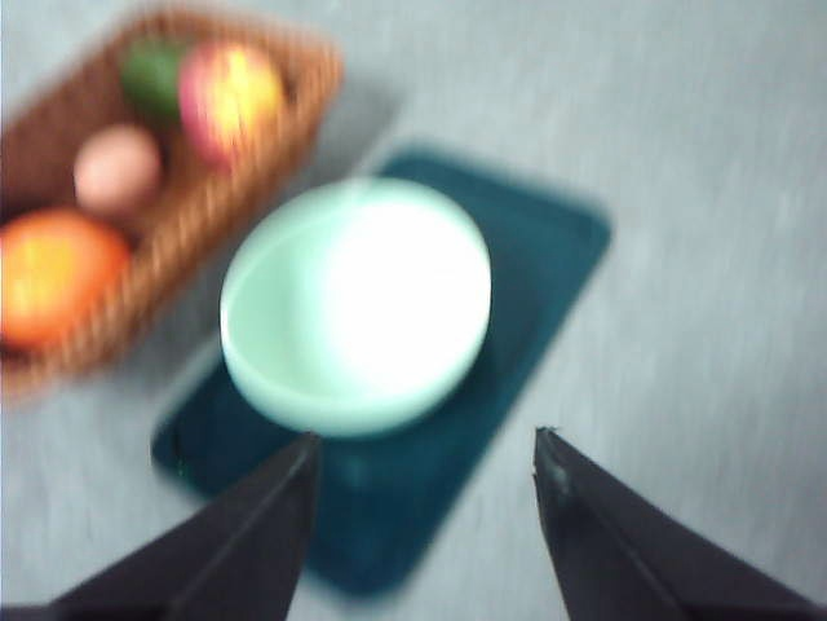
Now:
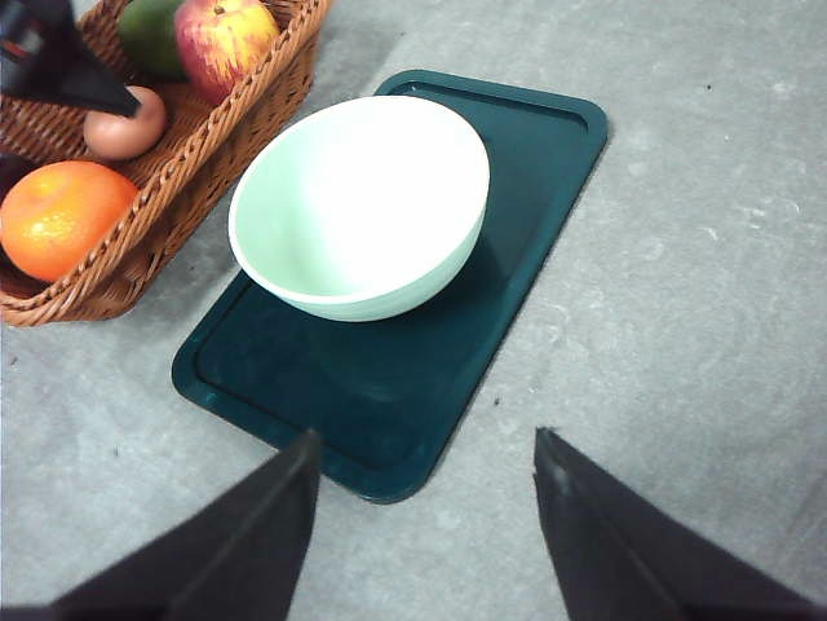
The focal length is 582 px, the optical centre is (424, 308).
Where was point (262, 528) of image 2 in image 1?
on the gripper
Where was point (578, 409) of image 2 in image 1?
hidden
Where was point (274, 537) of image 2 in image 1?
on the gripper
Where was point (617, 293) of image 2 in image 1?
[609, 410]
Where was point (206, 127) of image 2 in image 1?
[204, 198]
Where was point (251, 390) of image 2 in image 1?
[231, 479]
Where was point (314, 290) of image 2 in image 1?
[304, 383]
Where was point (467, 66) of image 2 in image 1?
[475, 141]
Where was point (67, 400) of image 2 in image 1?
[42, 468]
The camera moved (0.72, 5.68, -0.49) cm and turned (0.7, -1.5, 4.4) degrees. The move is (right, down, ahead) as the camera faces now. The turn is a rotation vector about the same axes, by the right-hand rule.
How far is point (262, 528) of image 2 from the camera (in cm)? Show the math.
In image 1: it moves with the camera, so can't triangulate
Depth by eye ≈ 8.9 cm
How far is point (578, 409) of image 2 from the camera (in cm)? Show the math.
In image 1: hidden, so can't triangulate
Depth by eye ≈ 27.7 cm
